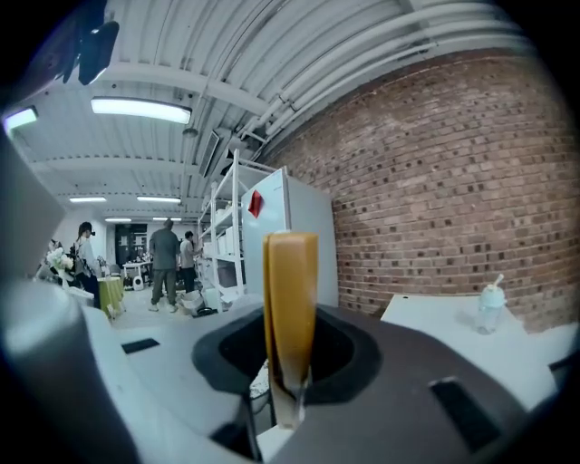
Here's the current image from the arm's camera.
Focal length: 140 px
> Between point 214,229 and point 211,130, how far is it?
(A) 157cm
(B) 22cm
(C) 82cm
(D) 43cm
A
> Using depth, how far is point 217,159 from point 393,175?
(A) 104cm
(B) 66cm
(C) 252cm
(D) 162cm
C
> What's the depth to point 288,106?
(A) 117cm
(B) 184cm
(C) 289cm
A
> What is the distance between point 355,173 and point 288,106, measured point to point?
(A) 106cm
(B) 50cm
A
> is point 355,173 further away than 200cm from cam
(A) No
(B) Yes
A
